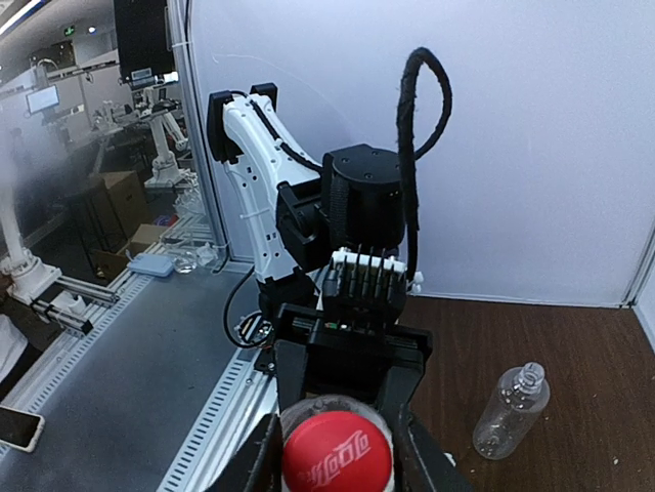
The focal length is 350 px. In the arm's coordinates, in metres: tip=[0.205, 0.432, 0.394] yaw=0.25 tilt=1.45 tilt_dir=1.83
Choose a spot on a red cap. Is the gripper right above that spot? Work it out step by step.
Red cap: at (338, 451)
Spot straight below the gripper: (338, 430)
Error right in the picture ≈ 0.000 m
Error up in the picture ≈ -0.013 m
Picture right, in the arm's axes = (cos(yaw), sin(yaw)) = (cos(0.25), sin(0.25)) = (0.969, 0.247)
Picture up, in the arm's axes = (-sin(yaw), cos(yaw)) = (-0.247, 0.969)
Move = error right * picture right + error up * picture up = 0.000 * (0.969, 0.247) + (-0.013) * (-0.247, 0.969) = (0.003, -0.013) m
Target = tip + move = (0.205, 0.432) + (0.003, -0.013) = (0.208, 0.419) m
Distance to move = sqrt(0.003^2 + (-0.013)^2) = 0.013 m
Lined up (within 0.02 m)? 0.013 < 0.02, so yes
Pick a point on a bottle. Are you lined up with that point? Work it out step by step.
Bottle: at (522, 394)
Spot straight below the gripper: (338, 430)
Error right in the picture ≈ 0.200 m
Error up in the picture ≈ 0.143 m
Picture right, in the arm's axes = (cos(yaw), sin(yaw)) = (cos(0.25), sin(0.25)) = (0.969, 0.247)
Picture up, in the arm's axes = (-sin(yaw), cos(yaw)) = (-0.247, 0.969)
Move = error right * picture right + error up * picture up = 0.200 * (0.969, 0.247) + 0.143 * (-0.247, 0.969) = (0.158, 0.188) m
Target = tip + move = (0.205, 0.432) + (0.158, 0.188) = (0.363, 0.620) m
Distance to move = sqrt(0.158^2 + 0.188^2) = 0.246 m
Lined up (within 0.02 m)? 0.246 >= 0.02, so no
